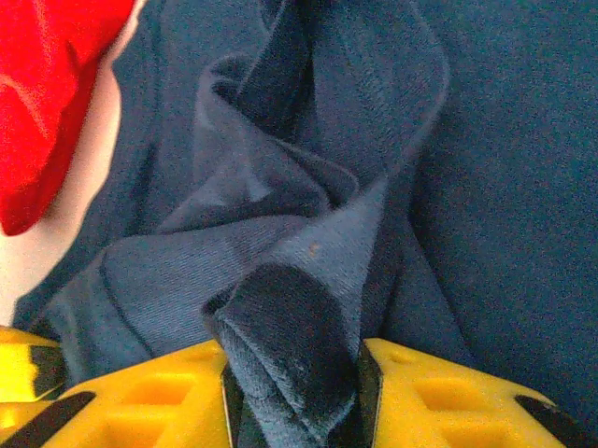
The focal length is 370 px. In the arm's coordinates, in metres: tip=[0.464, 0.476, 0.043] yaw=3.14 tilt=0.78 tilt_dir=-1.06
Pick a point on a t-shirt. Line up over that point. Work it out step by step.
T-shirt: at (290, 345)
Going straight down, the gripper lands at: (302, 355)
Offset right in the picture ≈ 0.008 m, after correcting for the viewing angle (in raw pixels, the point is left of the landing spot)
Offset up in the picture ≈ 0.005 m
Picture right, in the arm's axes = (cos(yaw), sin(yaw)) = (cos(3.14), sin(3.14)) = (-1.000, 0.002)
Picture up, in the arm's axes = (-sin(yaw), cos(yaw)) = (-0.002, -1.000)
Move = offset right * picture right + offset up * picture up = 0.008 * (-1.000, 0.002) + 0.005 * (-0.002, -1.000) = (-0.008, -0.005) m
Target = tip + move = (0.464, 0.476) + (-0.008, -0.005) = (0.456, 0.471) m
Length of the move = sqrt((-0.008)^2 + (-0.005)^2) = 0.009 m
Lined up before moving (within 0.02 m)? 0.009 < 0.02, so yes
